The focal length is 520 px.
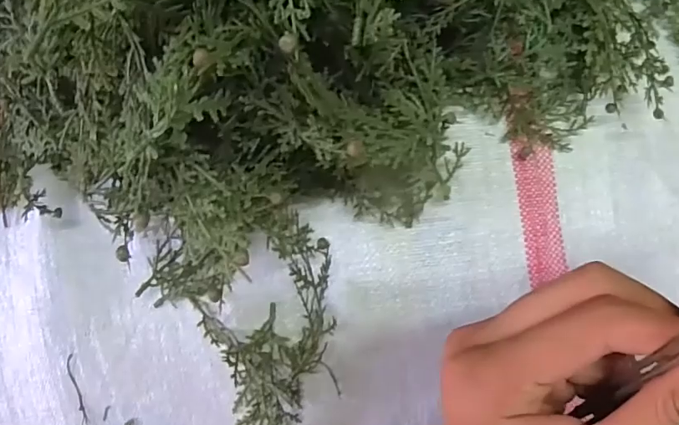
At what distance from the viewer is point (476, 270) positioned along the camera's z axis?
332 millimetres

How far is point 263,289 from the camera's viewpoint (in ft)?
1.133

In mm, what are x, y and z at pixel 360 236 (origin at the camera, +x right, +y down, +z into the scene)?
(14, 16, 342)

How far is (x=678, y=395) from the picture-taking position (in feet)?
0.409

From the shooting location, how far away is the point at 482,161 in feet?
1.102

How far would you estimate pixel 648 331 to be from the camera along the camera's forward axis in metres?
0.131

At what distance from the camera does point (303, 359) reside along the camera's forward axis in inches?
12.50

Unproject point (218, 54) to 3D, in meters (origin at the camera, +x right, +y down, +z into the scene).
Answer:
(-0.050, -0.059, 0.190)

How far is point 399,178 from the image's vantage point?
315mm

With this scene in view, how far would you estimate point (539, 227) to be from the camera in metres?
0.328

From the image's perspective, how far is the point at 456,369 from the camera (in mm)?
150
